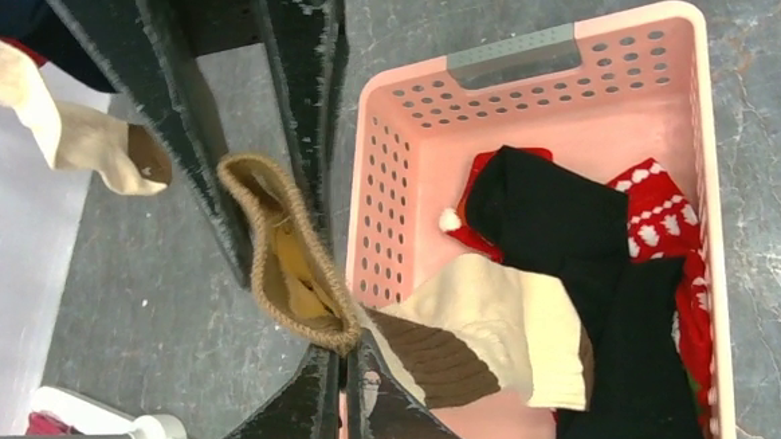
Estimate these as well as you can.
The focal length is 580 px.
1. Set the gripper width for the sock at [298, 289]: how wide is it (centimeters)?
The sock at [298, 289]: about 1.8 centimeters.
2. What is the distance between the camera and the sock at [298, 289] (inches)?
The sock at [298, 289] sits about 5.4 inches away.
